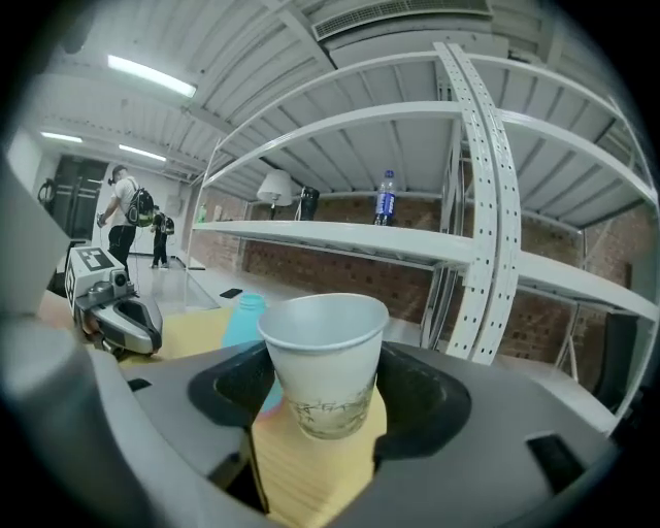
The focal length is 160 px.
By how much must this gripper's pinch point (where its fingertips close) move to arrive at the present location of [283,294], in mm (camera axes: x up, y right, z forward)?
(-145, -288, 925)

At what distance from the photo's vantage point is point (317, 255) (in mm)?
1236

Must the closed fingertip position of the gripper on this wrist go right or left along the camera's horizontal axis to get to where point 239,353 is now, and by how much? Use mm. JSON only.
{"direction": "left", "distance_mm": 35}

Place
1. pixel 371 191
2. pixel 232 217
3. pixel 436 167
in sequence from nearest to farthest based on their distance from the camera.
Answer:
pixel 436 167, pixel 371 191, pixel 232 217

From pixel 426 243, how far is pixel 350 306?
284mm

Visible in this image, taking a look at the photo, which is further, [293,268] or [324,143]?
[293,268]

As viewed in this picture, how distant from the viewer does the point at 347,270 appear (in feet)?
3.586

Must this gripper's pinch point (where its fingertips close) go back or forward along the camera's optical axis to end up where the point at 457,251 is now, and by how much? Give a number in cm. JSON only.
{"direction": "forward", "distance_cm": 15.3}

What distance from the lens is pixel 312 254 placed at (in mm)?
1256

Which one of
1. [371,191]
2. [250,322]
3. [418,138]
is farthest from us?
[371,191]

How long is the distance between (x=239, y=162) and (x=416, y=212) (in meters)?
1.132

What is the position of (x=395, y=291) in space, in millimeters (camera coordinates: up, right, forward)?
(-162, 428, 916)

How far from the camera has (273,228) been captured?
1.778 feet

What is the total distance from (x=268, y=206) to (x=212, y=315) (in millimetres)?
1504

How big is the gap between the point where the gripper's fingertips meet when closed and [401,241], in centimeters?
29.3

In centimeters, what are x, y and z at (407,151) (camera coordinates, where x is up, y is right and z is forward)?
(48.0, 34.1, 52.5)

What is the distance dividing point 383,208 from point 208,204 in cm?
364.9

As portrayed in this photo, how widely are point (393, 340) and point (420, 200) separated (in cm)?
83.3

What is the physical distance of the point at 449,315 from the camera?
75.0cm

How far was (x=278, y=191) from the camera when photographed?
803 mm

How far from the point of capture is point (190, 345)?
213mm

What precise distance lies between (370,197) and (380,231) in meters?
0.813

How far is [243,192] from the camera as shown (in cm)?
133.8

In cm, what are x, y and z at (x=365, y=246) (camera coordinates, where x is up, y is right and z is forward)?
(4.7, 10.0, 39.1)

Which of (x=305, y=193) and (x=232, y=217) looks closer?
(x=305, y=193)

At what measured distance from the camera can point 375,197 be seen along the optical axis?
100.4cm

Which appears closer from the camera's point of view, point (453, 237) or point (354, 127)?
point (453, 237)
